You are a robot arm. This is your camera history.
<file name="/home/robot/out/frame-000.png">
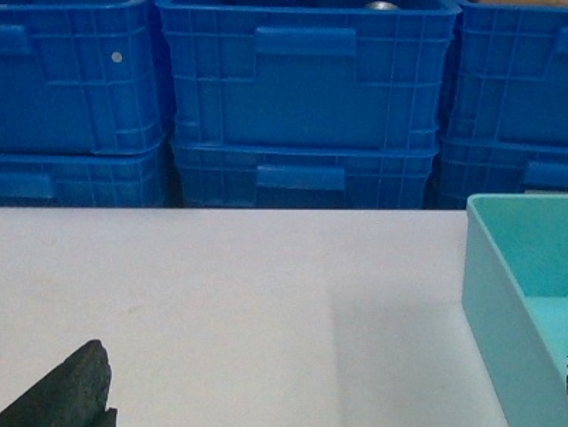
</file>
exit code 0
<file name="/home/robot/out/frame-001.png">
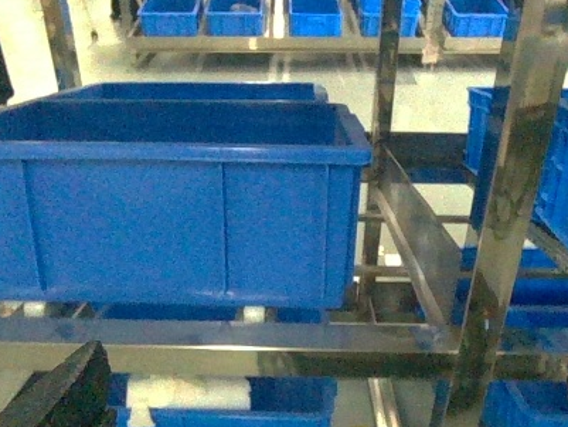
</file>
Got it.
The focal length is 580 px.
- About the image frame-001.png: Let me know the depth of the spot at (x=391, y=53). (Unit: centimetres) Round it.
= 111
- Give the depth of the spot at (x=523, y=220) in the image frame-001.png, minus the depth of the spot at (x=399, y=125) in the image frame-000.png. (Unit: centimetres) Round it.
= -20
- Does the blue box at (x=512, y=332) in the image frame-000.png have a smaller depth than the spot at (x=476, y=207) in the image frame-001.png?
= yes
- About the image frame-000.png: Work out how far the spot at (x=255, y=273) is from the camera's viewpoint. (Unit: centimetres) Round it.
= 54
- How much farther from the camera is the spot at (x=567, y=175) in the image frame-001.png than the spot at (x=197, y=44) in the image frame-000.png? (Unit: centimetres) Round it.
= 9
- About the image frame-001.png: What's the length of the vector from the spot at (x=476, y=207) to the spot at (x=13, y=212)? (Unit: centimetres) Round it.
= 44
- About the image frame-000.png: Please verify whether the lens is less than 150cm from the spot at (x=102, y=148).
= yes
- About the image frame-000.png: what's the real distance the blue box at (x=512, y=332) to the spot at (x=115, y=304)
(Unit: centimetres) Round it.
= 33
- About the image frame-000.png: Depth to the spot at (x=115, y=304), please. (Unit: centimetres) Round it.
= 51
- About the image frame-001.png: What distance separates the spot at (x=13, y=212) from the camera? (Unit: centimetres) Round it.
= 56
